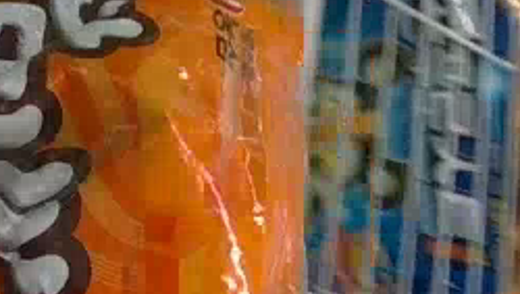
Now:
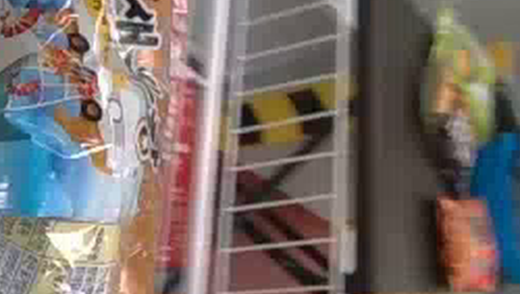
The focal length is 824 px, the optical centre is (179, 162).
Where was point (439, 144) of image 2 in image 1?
out of view
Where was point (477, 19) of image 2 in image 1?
out of view
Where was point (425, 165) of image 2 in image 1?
out of view
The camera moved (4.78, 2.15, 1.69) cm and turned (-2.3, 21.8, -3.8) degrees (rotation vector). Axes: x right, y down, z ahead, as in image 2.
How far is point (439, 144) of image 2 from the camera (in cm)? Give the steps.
Same point in image 1: out of view, so can't triangulate
Depth ≈ 141.3 cm
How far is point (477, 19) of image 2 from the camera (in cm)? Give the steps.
Same point in image 1: out of view, so can't triangulate
Depth ≈ 183.2 cm
